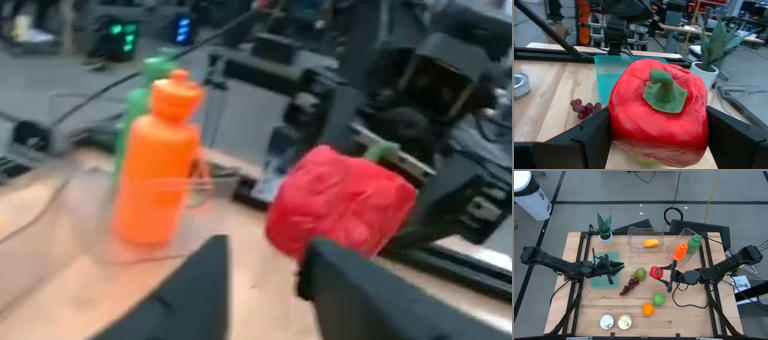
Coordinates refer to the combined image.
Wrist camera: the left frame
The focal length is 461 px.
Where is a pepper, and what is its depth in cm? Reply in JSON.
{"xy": [339, 200], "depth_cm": 27.2}
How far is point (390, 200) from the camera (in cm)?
26.7
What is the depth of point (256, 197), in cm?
68.8
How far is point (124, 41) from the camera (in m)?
4.497
